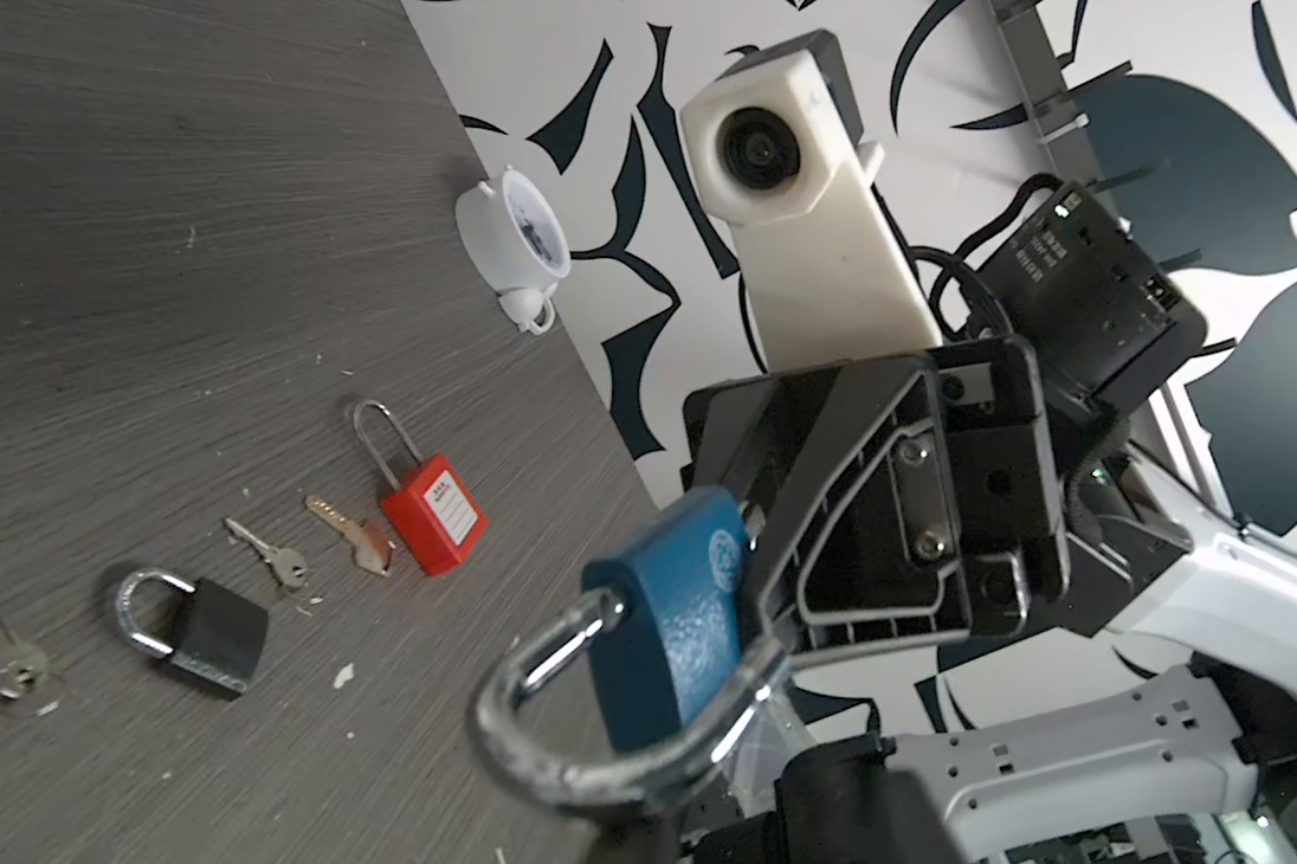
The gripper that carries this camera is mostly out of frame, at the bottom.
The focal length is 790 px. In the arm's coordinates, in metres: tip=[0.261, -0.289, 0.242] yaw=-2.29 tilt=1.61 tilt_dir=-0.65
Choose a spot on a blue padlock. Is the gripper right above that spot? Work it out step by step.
Blue padlock: at (662, 662)
Going straight down, the gripper lands: below the image
Offset right in the image: about -0.008 m
Offset up in the image: about 0.025 m
Image right, in the arm's axes = (cos(yaw), sin(yaw)) = (cos(-2.29), sin(-2.29)) = (-0.659, -0.752)
Image up, in the arm's axes = (-sin(yaw), cos(yaw)) = (0.752, -0.659)
Move = offset right * image right + offset up * image up = -0.008 * (-0.659, -0.752) + 0.025 * (0.752, -0.659) = (0.024, -0.010) m
Goal = tip + move = (0.261, -0.289) + (0.024, -0.010) = (0.285, -0.299) m
Distance to move = sqrt(0.024^2 + (-0.010)^2) = 0.026 m
Lined up (within 0.02 m)? 0.026 >= 0.02, so no
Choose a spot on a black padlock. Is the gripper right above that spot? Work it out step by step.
Black padlock: at (212, 648)
Going straight down, the gripper lands: below the image
Offset right in the image: about 0.000 m
Offset up in the image: about 0.153 m
Image right, in the arm's axes = (cos(yaw), sin(yaw)) = (cos(-2.29), sin(-2.29)) = (-0.659, -0.752)
Image up, in the arm's axes = (-sin(yaw), cos(yaw)) = (0.752, -0.659)
Move = offset right * image right + offset up * image up = 0.000 * (-0.659, -0.752) + 0.153 * (0.752, -0.659) = (0.115, -0.101) m
Goal = tip + move = (0.261, -0.289) + (0.115, -0.101) = (0.376, -0.390) m
Distance to move = sqrt(0.115^2 + (-0.101)^2) = 0.153 m
Lined up (within 0.02 m)? 0.153 >= 0.02, so no
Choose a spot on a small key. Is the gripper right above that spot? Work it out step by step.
Small key: at (370, 543)
Going straight down, the gripper lands: below the image
Offset right in the image: about 0.025 m
Offset up in the image: about 0.253 m
Image right, in the arm's axes = (cos(yaw), sin(yaw)) = (cos(-2.29), sin(-2.29)) = (-0.659, -0.752)
Image up, in the arm's axes = (-sin(yaw), cos(yaw)) = (0.752, -0.659)
Move = offset right * image right + offset up * image up = 0.025 * (-0.659, -0.752) + 0.253 * (0.752, -0.659) = (0.174, -0.186) m
Goal = tip + move = (0.261, -0.289) + (0.174, -0.186) = (0.435, -0.475) m
Distance to move = sqrt(0.174^2 + (-0.186)^2) = 0.255 m
Lined up (within 0.02 m)? 0.255 >= 0.02, so no
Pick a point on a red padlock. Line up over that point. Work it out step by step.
Red padlock: at (433, 514)
Going straight down, the gripper lands: below the image
Offset right in the image: about 0.034 m
Offset up in the image: about 0.273 m
Image right, in the arm's axes = (cos(yaw), sin(yaw)) = (cos(-2.29), sin(-2.29)) = (-0.659, -0.752)
Image up, in the arm's axes = (-sin(yaw), cos(yaw)) = (0.752, -0.659)
Move = offset right * image right + offset up * image up = 0.034 * (-0.659, -0.752) + 0.273 * (0.752, -0.659) = (0.183, -0.205) m
Goal = tip + move = (0.261, -0.289) + (0.183, -0.205) = (0.444, -0.494) m
Distance to move = sqrt(0.183^2 + (-0.205)^2) = 0.275 m
Lined up already (within 0.02 m)? 0.275 >= 0.02, so no
